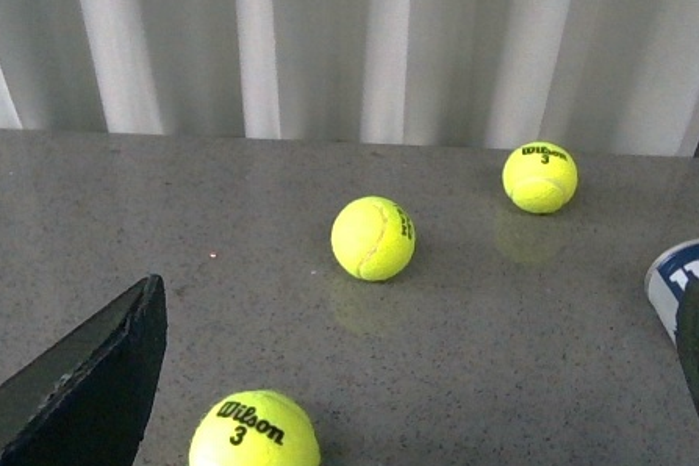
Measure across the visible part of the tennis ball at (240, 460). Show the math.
Physical size: about 6.5 cm
Opposite edges: (189, 460), (318, 460)
Apparent size = 318 - 189 = 129 px
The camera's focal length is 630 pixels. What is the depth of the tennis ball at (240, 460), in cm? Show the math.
Distance from the camera = focal length * physical size / apparent size = 630 * 6.5 / 129 = 31.7 cm
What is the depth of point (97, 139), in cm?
68.7
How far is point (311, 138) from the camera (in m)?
0.729
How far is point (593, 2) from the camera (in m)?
0.627
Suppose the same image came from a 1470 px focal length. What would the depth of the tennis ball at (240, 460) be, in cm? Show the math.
Distance from the camera = focal length * physical size / apparent size = 1470 * 6.5 / 129 = 74.1 cm
